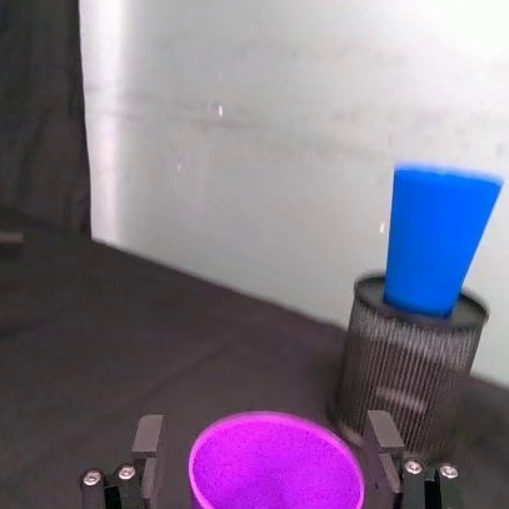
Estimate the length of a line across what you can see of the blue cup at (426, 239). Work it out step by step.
Actual size ~ 4.9 cm
Edges: (390, 233), (476, 248)
Size in pixels = sqrt((476 - 390)**2 + (248 - 233)**2) = 87 px
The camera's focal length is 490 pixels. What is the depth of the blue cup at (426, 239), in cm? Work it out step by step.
Distance from the camera = focal length * actual size / size in pixels = 490 * 4.9 / 87 = 27.6 cm
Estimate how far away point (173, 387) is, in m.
0.367
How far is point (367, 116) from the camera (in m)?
0.719
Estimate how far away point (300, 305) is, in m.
0.854
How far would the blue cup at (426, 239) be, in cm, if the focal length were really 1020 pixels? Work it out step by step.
Distance from the camera = focal length * actual size / size in pixels = 1020 * 4.9 / 87 = 57.4 cm
